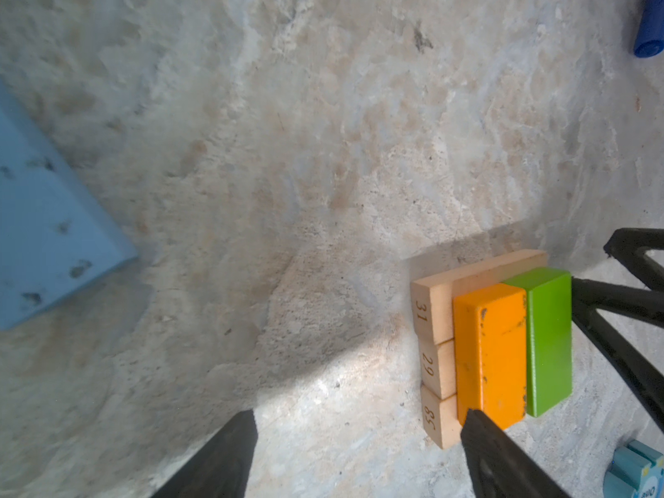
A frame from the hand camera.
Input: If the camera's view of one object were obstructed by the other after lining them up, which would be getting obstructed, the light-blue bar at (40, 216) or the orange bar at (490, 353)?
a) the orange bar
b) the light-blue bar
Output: a
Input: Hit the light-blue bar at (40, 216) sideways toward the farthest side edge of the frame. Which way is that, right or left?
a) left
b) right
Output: b
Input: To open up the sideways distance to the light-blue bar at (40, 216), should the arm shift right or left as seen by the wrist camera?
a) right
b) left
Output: a
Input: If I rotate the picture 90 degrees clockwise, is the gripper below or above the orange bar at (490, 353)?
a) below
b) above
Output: b
